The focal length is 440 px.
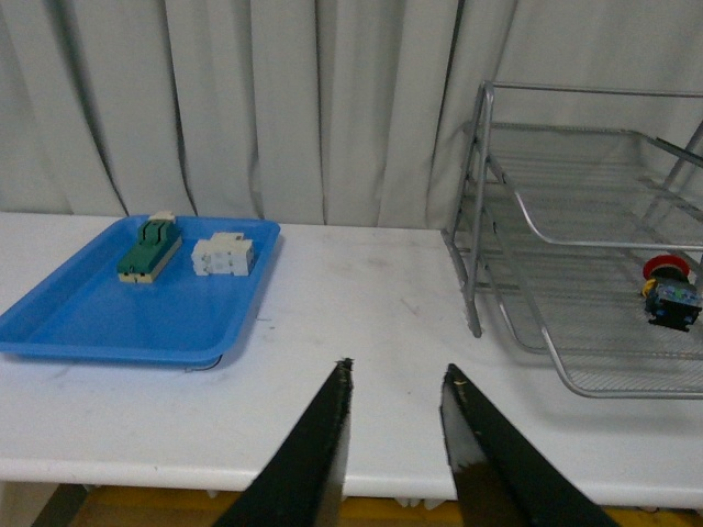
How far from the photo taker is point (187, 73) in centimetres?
62.2

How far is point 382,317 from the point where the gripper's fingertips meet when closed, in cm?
44.8

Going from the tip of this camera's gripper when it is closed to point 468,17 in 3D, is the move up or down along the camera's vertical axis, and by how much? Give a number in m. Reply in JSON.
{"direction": "up", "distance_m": 0.350}

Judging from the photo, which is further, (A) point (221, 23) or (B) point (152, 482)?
(A) point (221, 23)

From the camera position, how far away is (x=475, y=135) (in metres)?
0.57

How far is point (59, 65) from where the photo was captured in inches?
24.28

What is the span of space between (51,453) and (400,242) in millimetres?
530

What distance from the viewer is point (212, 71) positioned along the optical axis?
0.62m

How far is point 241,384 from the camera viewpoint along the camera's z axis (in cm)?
44.3

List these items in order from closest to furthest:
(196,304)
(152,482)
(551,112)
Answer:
(152,482)
(196,304)
(551,112)

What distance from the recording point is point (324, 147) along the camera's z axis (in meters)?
0.68

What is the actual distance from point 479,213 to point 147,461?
420mm

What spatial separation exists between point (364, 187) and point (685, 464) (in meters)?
0.53

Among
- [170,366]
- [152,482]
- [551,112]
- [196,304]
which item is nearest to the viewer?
[152,482]

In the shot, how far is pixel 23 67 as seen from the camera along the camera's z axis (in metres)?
0.62

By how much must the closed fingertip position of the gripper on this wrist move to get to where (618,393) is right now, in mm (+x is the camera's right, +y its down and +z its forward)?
(189, 70, 220)

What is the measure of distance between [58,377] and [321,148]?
1.509 feet

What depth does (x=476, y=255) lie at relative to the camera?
54.1 centimetres

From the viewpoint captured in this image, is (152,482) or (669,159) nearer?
(152,482)

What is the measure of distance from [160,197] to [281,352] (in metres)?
0.42

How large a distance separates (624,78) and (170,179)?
70.3 centimetres

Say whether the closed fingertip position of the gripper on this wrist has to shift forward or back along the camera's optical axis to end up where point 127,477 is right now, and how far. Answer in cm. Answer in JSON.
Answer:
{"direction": "forward", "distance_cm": 25.8}

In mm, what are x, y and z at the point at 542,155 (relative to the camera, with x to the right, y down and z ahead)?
(293, -176, 669)

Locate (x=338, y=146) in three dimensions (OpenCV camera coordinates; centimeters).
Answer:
(-1.9, -18.8, 66.7)

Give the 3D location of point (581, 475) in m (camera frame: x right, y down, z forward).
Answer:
(0.194, 0.173, 0.366)

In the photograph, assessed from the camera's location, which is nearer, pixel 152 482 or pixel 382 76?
pixel 152 482

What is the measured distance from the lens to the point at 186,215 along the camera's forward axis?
726 millimetres
